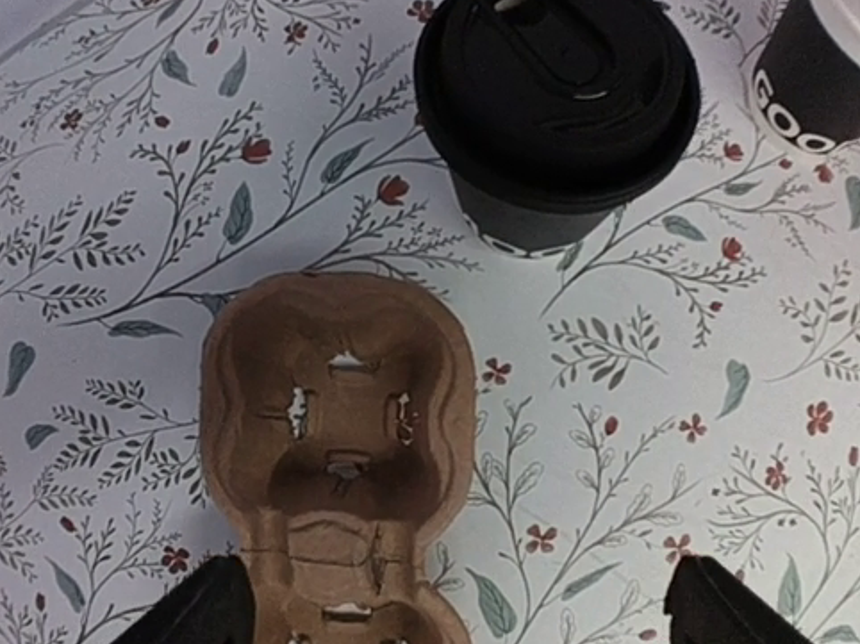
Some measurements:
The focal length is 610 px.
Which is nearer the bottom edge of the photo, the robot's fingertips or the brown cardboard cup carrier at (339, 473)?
The robot's fingertips are closer to the bottom edge than the brown cardboard cup carrier at (339, 473).

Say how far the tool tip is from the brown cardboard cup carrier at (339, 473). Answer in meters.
That's about 0.168 m.

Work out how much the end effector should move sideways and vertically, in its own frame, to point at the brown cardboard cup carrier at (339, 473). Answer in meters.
It's 0.052 m to the left and 0.094 m down.

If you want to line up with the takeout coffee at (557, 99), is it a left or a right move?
It's right for the takeout coffee at (557, 99).

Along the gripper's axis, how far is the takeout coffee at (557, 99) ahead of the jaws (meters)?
Looks like 0.105 m.

